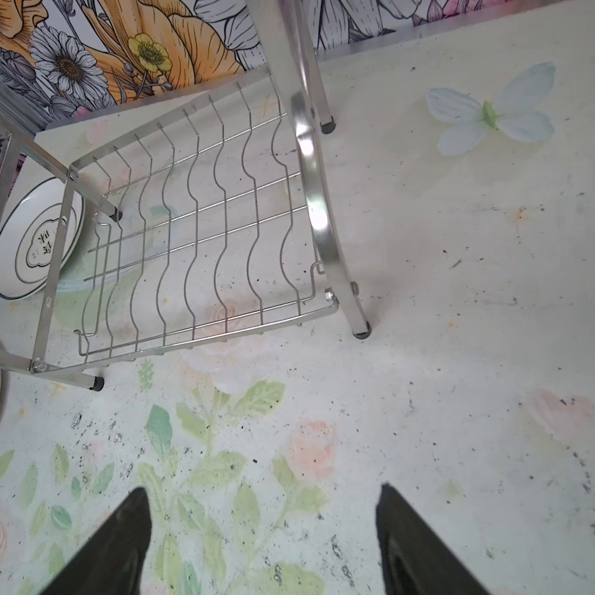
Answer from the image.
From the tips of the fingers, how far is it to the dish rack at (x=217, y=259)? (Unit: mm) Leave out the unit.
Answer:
313
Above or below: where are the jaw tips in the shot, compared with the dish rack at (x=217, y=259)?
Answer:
below
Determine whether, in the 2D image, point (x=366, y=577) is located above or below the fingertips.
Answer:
below
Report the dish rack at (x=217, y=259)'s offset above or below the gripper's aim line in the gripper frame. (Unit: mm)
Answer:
down by 32
